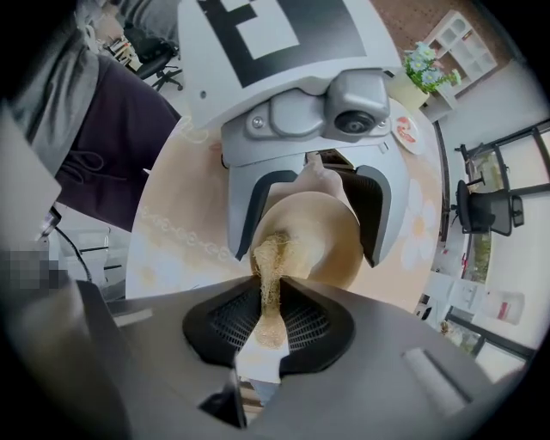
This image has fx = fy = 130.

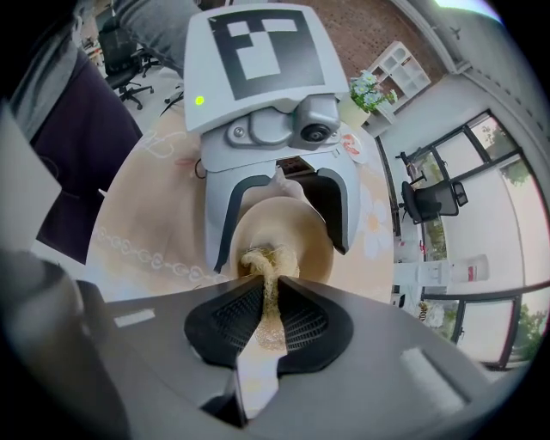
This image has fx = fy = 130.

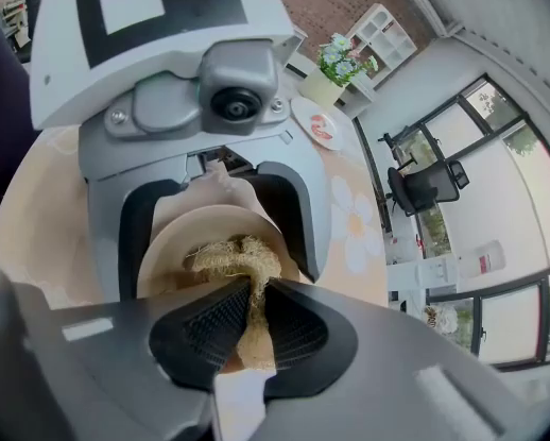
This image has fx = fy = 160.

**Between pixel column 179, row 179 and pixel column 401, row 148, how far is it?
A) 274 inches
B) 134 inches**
B

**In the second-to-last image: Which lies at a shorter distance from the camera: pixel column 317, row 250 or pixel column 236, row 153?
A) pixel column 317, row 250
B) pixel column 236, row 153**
B

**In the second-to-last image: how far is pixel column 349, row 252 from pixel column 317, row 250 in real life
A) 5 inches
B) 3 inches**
A

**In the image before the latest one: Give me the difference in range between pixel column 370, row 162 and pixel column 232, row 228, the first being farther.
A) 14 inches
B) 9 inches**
B

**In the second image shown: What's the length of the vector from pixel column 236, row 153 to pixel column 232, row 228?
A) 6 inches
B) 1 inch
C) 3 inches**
C

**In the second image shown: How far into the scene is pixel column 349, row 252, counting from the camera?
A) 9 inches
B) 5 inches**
A

